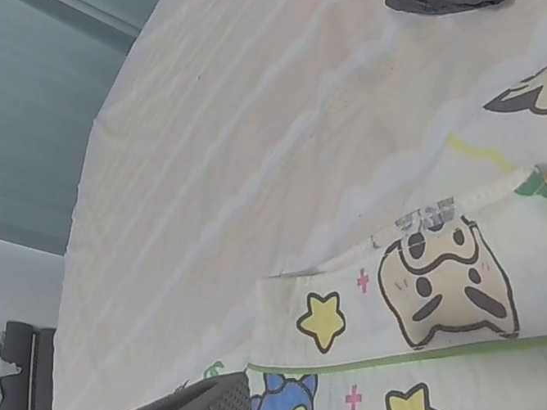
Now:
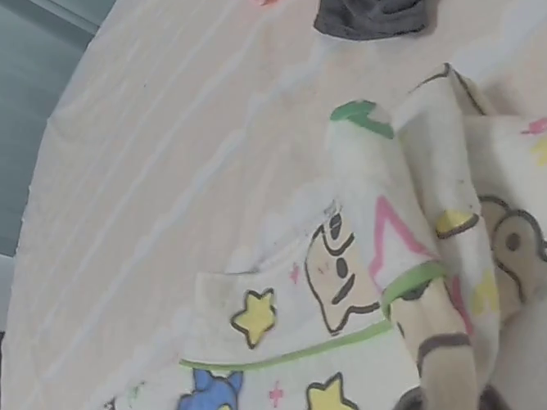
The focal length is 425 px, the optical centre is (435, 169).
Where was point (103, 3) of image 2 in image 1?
[142, 2]
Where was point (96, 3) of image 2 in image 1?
[132, 3]
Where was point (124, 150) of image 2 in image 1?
[182, 141]
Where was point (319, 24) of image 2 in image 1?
[392, 2]
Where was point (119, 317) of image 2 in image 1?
[185, 303]
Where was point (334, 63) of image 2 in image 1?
[410, 38]
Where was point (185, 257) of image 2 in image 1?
[258, 237]
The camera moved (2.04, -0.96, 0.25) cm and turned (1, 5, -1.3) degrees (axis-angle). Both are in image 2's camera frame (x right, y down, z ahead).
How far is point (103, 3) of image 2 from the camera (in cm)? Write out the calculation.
Match in image 1: (142, 2)
Lens distortion: too large to triangulate
Depth ≈ 117.3 cm
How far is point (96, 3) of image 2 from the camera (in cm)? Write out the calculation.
Match in image 1: (132, 3)
Lens distortion: too large to triangulate
Depth ≈ 116.0 cm
